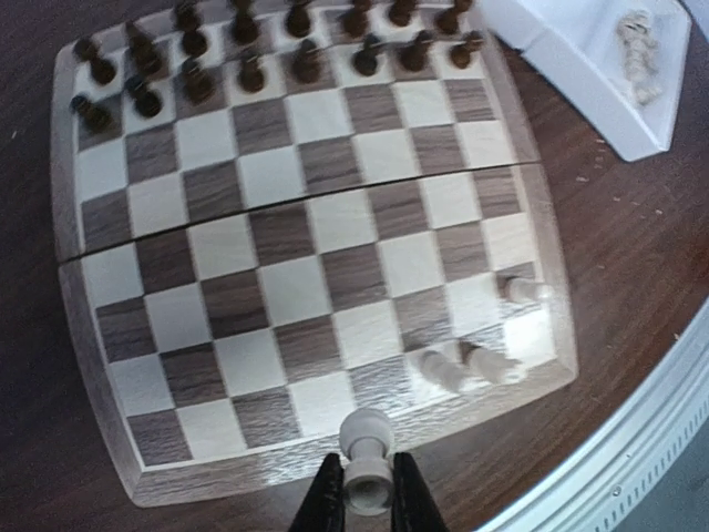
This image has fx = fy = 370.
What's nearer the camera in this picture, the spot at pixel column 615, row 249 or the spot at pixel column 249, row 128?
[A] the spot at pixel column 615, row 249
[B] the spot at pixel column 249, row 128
B
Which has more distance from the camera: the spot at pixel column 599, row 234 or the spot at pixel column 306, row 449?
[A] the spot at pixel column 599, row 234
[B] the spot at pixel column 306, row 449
A
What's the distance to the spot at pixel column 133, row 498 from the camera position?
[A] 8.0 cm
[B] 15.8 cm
B
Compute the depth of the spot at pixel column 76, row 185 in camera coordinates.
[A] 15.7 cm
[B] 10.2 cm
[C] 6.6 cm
A
